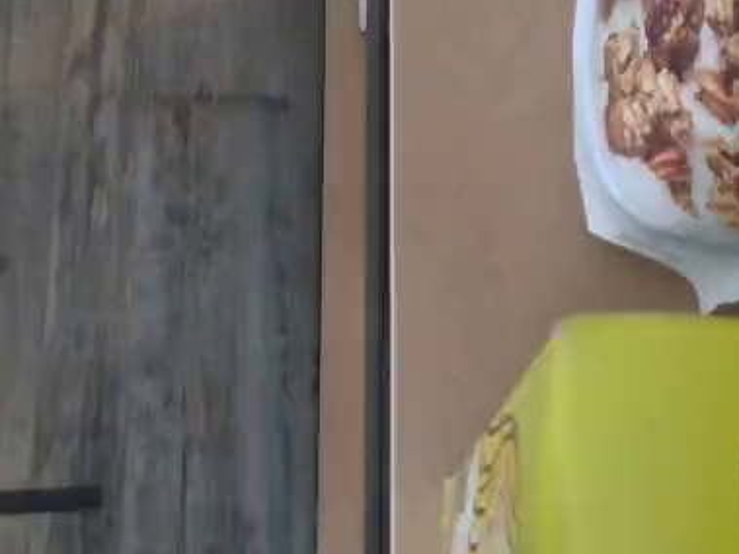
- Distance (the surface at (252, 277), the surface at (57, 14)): 31 cm
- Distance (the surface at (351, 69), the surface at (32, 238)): 31 cm
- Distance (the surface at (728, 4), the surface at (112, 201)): 87 cm
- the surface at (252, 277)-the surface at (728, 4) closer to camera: The surface at (728, 4)
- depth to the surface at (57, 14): 109 cm
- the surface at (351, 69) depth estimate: 101 cm
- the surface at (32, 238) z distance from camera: 102 cm
